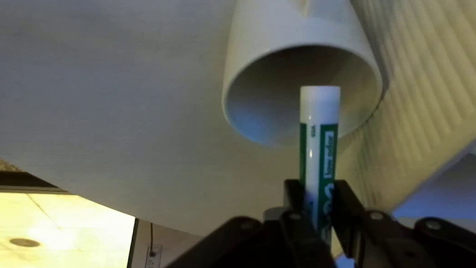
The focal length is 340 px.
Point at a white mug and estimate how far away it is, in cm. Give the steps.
Pixel: (268, 39)
Edges: (225, 66), (377, 66)
Apparent size = 377 − 225 = 152 px
Real size ≈ 7.2 cm
Distance = focal length × real size / apparent size = 340 × 7.2 / 152 = 16.1 cm
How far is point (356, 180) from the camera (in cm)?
18.6
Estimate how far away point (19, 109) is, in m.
0.334
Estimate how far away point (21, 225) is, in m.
2.388
